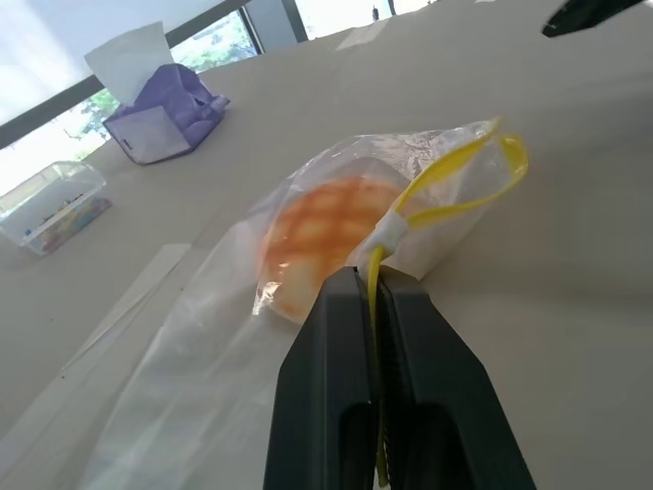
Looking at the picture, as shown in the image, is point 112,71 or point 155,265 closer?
point 155,265

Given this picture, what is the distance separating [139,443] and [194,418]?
0.093 ft

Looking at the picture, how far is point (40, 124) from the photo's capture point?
2.380ft

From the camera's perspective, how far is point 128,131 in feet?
1.50

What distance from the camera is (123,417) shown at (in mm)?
195

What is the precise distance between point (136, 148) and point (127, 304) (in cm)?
27.2

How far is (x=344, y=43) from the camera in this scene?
1.866 ft

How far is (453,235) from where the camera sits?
0.637ft

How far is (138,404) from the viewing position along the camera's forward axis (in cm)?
19.7

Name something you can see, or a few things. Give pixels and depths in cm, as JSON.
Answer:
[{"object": "snack", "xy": [328, 230], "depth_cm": 18.6}]

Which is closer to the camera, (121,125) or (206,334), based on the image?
(206,334)

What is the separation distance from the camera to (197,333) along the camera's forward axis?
0.22 meters

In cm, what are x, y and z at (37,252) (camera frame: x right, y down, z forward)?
(-28.0, 0.2, 38.8)

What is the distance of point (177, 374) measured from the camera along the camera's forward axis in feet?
0.66

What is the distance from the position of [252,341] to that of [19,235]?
337mm

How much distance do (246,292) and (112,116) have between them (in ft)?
1.12

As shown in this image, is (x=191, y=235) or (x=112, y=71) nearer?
(x=191, y=235)

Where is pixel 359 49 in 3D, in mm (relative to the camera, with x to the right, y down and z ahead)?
(44, -261, 520)
